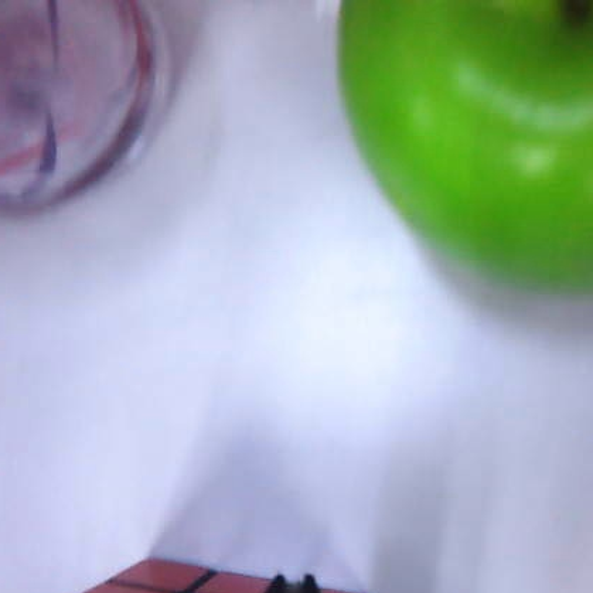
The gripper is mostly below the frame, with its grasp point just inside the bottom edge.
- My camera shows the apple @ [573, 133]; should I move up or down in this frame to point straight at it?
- up
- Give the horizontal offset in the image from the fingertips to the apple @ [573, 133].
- 3.8cm to the right
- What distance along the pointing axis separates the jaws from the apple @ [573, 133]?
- about 2.7cm
